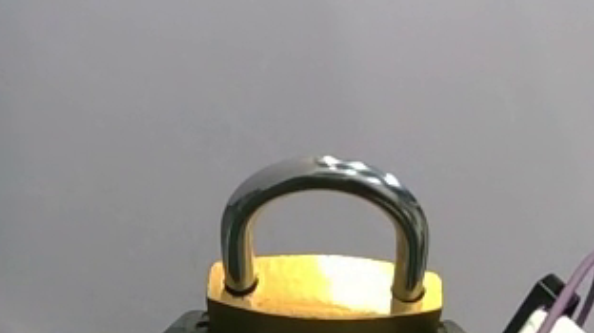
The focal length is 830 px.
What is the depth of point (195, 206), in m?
0.851
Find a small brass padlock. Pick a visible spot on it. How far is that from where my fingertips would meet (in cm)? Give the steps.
Where the fingertips would meet: at (320, 330), depth ≈ 14.9 cm
Small brass padlock: at (322, 320), depth ≈ 12.9 cm
Ahead = object depth - fingertip depth = 12.9 - 14.9 = -2.0 cm
Right of the fingertips ≈ 0.1 cm
Down from the fingertips ≈ -0.4 cm
Total distance = √(ahead² + right² + down²) = √((-2.0)² + 0.1² + (-0.4)²) = 2.0 cm
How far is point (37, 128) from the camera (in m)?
0.820
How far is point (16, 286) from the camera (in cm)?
87.8
